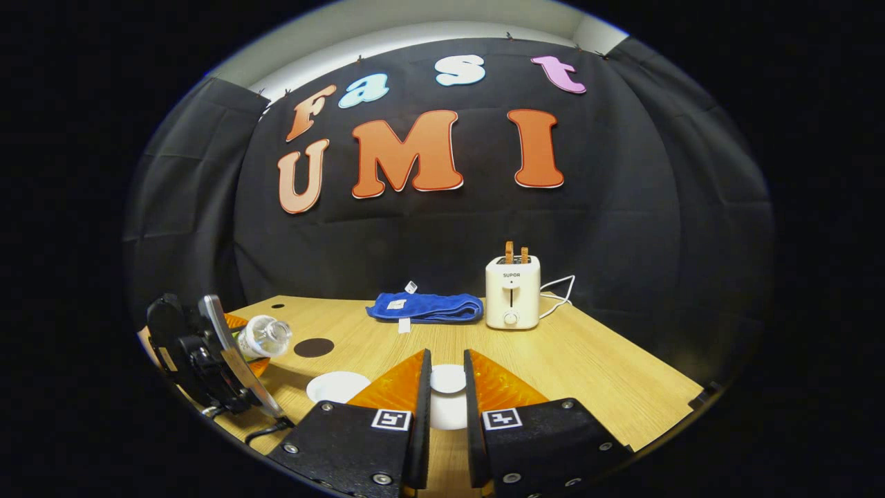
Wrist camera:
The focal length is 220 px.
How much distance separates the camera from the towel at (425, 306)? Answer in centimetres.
The camera is 56.0 cm from the towel at (425, 306).
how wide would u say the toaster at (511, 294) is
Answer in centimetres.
That'd be about 11.2 cm.
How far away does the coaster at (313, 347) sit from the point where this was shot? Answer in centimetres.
Estimated at 36.8 cm.
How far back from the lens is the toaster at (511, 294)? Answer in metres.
0.415 m from the camera.
